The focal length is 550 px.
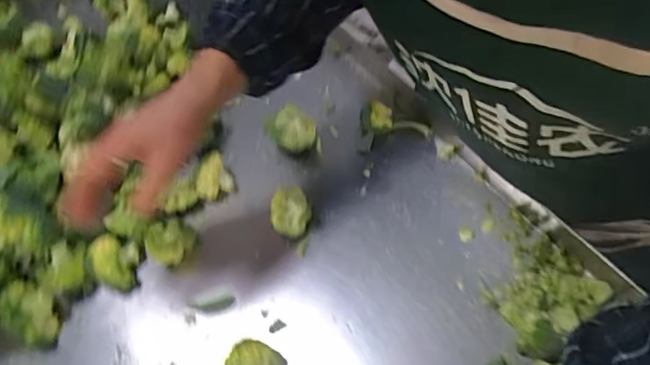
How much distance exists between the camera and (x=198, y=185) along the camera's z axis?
23.37 inches

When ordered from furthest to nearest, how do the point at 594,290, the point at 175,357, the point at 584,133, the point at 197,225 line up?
the point at 197,225
the point at 175,357
the point at 594,290
the point at 584,133

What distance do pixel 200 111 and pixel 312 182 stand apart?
0.18 meters

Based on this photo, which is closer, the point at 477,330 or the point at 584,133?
the point at 584,133

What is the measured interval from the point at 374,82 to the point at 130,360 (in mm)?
407

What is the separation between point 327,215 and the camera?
571mm

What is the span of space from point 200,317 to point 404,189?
0.24m

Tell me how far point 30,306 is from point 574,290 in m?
0.51

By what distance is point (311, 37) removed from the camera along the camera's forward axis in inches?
18.59

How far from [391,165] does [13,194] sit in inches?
15.74

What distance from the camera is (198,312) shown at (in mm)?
539

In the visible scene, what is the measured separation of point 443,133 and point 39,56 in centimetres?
59.4

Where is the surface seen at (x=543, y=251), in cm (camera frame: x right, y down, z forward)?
(19.8, 6.2, 49.4)

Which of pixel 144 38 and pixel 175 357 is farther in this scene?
pixel 144 38

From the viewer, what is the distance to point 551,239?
1.637 feet

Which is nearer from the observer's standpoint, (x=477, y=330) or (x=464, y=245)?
(x=477, y=330)

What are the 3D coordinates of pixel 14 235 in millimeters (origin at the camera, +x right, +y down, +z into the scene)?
(-313, 53, 552)

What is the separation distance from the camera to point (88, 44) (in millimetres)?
757

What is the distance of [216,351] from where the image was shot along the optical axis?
512 millimetres

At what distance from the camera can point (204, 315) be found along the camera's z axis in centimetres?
53.6

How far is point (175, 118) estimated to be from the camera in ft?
1.48

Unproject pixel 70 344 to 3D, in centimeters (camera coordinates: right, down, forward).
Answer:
(-25.7, 16.3, 55.0)

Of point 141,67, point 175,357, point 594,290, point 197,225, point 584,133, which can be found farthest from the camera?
point 141,67
